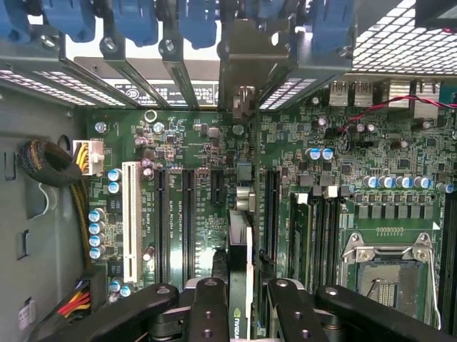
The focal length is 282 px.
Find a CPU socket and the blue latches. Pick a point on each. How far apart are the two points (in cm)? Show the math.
CPU socket: at (389, 267), depth ~ 21.9 cm
Blue latches: at (197, 17), depth ~ 8.4 cm
Offset across the image ~ 18.2 cm
Depth offset = 21.9 - 8.4 = 13.5 cm
Distance = sqrt(offset across the image**2 + depth offset**2) = sqrt(18.2**2 + 13.5**2) = 22.7 cm
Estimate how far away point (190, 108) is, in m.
0.20
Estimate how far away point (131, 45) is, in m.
0.10
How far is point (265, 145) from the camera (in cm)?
21.0
